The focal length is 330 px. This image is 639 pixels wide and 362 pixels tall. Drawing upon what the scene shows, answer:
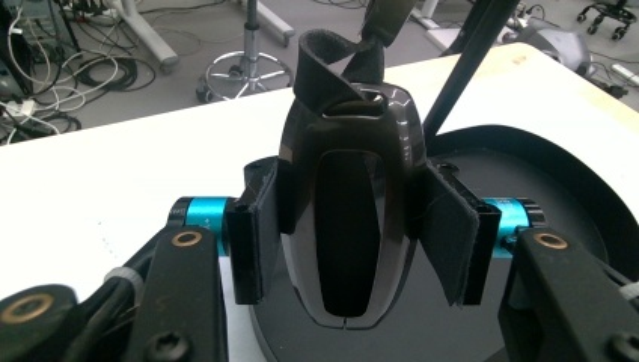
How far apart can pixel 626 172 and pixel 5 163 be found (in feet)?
1.798

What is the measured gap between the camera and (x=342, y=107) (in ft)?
0.296

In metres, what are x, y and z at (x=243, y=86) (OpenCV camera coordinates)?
(-0.277, -0.343, 1.186)

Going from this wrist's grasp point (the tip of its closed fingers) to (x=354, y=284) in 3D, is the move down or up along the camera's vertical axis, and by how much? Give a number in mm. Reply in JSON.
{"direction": "down", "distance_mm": 25}

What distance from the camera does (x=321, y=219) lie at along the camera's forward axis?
9.7cm

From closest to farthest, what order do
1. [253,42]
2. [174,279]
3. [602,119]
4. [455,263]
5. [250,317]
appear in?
[174,279], [455,263], [250,317], [602,119], [253,42]

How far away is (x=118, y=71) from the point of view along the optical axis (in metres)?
1.233

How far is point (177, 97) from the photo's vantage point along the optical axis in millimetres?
1210

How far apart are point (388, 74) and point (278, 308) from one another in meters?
0.324

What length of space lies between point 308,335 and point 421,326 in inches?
2.72

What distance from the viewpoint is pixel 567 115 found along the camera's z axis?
0.397 m

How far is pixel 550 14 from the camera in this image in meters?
2.727

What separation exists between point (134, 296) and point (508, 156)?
0.323 meters

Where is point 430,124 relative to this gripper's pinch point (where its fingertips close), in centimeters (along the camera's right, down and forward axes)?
(6.4, -4.5, 10.4)

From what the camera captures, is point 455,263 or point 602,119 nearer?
point 455,263

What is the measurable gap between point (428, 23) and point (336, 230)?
89.65 inches

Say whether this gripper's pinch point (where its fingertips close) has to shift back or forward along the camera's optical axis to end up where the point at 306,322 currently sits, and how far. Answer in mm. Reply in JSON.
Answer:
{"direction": "forward", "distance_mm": 72}

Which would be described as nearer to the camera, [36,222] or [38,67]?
[36,222]

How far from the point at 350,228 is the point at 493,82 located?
41.3cm

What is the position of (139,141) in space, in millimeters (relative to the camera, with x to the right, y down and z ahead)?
(-138, -31, 249)

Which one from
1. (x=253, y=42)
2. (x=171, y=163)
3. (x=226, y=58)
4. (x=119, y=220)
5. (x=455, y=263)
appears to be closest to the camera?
(x=455, y=263)

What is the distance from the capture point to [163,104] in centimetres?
117.2

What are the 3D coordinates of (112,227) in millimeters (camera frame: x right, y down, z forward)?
(-127, 28, 199)

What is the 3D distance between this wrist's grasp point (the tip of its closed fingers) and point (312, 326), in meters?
0.104

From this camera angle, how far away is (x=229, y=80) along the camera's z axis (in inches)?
49.21

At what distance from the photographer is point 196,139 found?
260mm

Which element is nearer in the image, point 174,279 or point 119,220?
point 174,279
